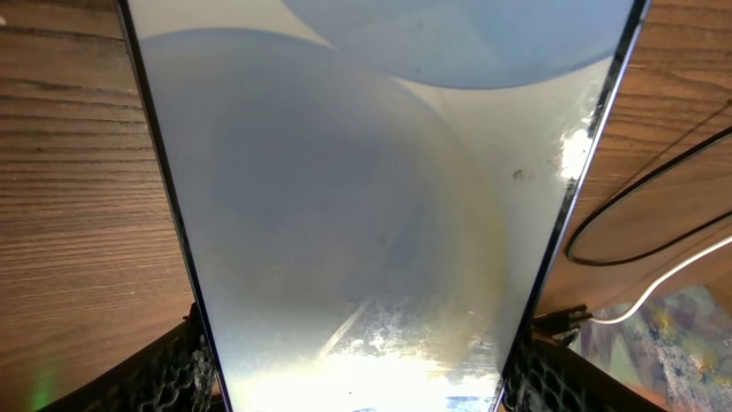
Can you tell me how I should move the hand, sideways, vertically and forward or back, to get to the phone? Should be 0.3 centimetres right, 5.6 centimetres up and 0.7 centimetres back.
